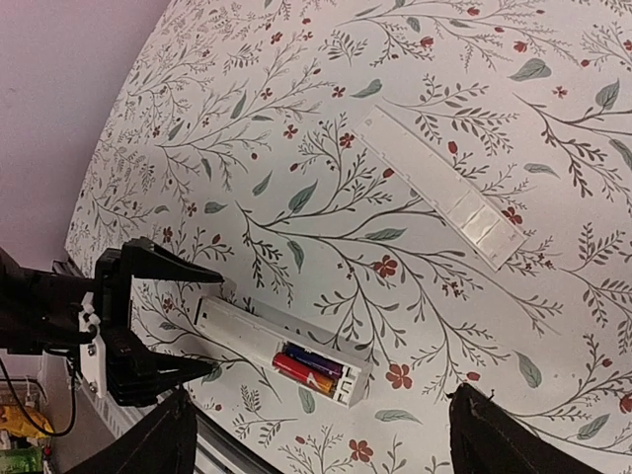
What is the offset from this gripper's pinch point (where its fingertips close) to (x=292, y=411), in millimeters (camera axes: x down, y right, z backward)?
(82, -20, -139)

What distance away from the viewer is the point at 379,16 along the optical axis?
0.872 feet

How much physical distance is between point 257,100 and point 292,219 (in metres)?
0.14

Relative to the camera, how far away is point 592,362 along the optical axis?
14.2 cm

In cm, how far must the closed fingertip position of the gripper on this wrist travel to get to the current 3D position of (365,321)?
13.1

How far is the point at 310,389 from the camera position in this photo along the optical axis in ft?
0.68

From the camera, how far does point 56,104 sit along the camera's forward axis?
0.48 meters

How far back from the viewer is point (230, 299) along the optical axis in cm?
28.3

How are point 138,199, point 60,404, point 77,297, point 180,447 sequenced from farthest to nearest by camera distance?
point 60,404 → point 138,199 → point 77,297 → point 180,447

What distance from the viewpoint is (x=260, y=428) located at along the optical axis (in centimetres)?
24.3

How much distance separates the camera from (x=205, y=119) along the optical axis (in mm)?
356

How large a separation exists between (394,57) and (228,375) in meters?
0.30

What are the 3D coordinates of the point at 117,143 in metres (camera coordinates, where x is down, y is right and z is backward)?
(-0.151, -0.332, -0.477)

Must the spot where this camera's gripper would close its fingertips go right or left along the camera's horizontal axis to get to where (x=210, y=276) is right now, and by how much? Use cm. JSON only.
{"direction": "left", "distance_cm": 8.5}

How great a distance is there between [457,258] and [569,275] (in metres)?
0.07

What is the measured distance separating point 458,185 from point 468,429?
0.16 meters

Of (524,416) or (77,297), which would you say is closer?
(524,416)

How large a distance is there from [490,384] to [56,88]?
2.509 ft

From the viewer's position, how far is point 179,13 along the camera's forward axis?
491 mm

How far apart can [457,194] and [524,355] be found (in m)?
0.11

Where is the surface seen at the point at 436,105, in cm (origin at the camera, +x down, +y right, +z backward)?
(-9.5, 8.8, -22.4)

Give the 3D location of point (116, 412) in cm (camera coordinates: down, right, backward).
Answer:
(23.4, -26.5, -34.6)

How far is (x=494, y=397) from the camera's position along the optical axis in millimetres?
169

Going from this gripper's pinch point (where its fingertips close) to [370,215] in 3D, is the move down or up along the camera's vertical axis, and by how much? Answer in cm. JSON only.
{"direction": "up", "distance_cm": 6.6}

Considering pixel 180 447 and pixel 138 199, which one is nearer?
pixel 180 447

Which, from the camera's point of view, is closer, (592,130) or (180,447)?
(180,447)

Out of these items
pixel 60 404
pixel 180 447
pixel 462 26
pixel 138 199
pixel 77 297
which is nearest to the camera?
pixel 180 447
